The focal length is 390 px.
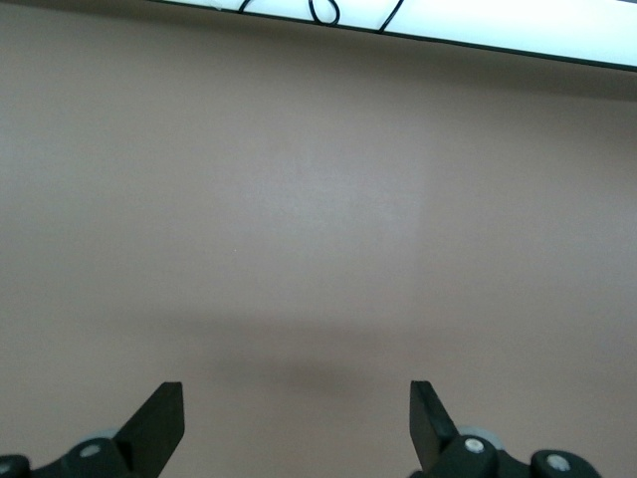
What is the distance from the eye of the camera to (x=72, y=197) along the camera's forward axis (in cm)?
56.9

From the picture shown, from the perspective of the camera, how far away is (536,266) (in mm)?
596

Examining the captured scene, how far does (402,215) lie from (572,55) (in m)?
0.368

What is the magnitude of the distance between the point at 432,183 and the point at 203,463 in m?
0.546

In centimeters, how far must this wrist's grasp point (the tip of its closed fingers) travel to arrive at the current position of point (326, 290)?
41.9

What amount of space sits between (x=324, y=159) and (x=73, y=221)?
1.267 feet

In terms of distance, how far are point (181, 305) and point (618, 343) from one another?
2.229 ft

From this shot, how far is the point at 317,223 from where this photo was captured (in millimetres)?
583

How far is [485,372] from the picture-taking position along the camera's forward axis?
0.592 meters

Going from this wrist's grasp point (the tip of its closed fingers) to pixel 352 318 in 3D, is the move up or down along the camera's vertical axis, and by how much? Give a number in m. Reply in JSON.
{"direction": "down", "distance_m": 0.051}

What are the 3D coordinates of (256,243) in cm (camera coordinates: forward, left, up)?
(57.9, 9.8, 0.0)

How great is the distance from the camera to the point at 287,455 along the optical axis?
0.579 meters

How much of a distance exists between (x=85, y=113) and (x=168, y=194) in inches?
6.85

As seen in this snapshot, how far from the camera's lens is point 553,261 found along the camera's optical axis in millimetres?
597

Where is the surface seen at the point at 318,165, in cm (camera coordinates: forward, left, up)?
(58.4, 0.5, 11.7)

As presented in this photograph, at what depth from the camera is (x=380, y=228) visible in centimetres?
58.7

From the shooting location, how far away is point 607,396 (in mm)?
600

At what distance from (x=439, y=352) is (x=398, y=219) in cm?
21.2

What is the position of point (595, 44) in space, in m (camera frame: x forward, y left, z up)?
(0.596, -0.427, 0.310)

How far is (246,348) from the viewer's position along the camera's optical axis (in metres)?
0.578

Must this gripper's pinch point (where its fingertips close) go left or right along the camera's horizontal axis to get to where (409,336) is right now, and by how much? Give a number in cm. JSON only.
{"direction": "right", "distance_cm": 14.4}

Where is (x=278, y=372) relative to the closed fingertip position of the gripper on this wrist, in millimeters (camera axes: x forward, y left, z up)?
(415, 55, -132)
